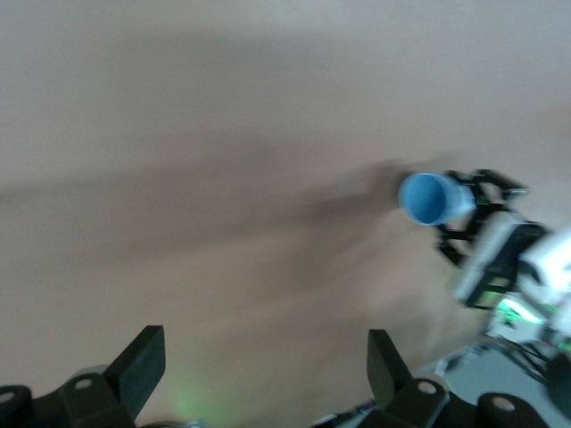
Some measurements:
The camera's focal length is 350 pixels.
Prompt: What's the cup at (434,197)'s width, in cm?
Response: About 10.0 cm.

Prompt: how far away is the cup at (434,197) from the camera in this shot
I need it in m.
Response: About 0.520 m.

